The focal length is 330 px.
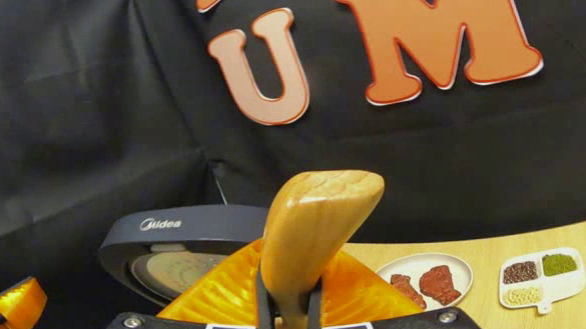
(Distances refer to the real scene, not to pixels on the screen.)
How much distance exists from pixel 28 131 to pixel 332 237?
1048 millimetres

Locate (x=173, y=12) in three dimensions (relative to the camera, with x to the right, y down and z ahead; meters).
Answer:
(-0.387, -0.534, 0.867)

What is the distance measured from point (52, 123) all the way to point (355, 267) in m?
1.03

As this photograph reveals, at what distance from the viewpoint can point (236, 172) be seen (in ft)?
3.50

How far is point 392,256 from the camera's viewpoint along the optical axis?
75.0 centimetres

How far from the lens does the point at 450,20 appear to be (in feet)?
1.61

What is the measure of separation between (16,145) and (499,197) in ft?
4.30

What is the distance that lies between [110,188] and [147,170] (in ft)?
0.52

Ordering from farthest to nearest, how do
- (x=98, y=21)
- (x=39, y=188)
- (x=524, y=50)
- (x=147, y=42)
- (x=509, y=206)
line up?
1. (x=147, y=42)
2. (x=98, y=21)
3. (x=39, y=188)
4. (x=509, y=206)
5. (x=524, y=50)

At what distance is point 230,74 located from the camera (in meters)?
0.85

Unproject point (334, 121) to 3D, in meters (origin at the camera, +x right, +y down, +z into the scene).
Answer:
(0.097, -0.113, 0.747)

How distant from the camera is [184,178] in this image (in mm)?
1152

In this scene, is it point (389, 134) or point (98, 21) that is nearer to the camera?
point (389, 134)

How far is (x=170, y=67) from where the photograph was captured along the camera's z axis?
995mm

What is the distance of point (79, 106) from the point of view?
85.7cm

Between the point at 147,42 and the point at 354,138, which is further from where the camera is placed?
the point at 147,42

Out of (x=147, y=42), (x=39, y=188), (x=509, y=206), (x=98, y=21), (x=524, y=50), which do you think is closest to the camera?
(x=524, y=50)

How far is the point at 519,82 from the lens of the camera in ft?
1.61

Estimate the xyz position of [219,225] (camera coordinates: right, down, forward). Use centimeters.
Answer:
(-5.0, 5.1, 22.1)

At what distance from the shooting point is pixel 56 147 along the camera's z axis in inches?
31.86

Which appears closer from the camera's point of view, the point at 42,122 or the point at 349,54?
the point at 349,54

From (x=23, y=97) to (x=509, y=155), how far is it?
129.1 cm

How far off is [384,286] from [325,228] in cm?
4.0
